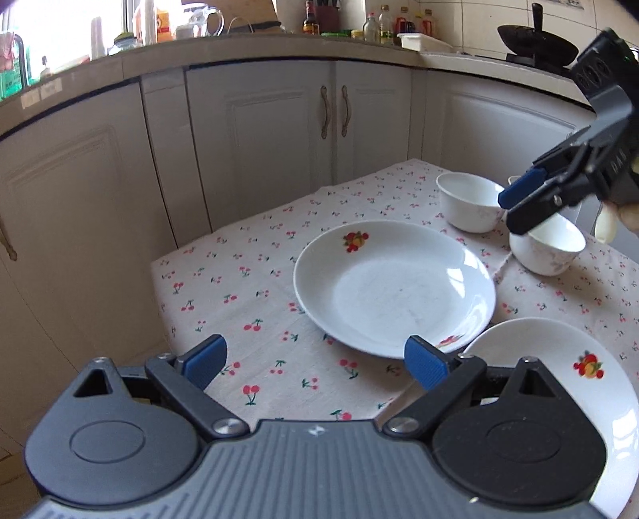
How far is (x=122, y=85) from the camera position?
1.184 feet

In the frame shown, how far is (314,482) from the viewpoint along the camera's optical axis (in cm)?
4.1

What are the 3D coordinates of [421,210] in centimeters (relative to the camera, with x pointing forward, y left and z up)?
(41.6, -15.4, 8.5)

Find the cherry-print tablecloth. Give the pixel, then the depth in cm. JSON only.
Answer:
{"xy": [260, 288], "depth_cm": 29.2}

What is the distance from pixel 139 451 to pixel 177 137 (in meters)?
0.579

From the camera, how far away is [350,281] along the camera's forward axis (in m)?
0.296

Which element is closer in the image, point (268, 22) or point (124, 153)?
point (124, 153)

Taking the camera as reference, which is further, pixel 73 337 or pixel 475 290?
pixel 73 337

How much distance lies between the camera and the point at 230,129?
55.7cm

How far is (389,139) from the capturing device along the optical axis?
902mm

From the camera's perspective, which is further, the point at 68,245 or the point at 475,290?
the point at 68,245

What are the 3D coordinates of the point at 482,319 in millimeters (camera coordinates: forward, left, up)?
(206, -130, -40)

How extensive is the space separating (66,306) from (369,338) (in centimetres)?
60.2

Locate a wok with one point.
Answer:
(537, 44)

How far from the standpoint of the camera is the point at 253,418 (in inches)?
7.34

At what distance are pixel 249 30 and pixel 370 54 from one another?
0.469 meters

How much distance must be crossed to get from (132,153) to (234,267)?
0.347 m

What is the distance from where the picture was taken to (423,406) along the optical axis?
0.067 metres

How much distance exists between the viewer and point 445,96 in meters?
0.787
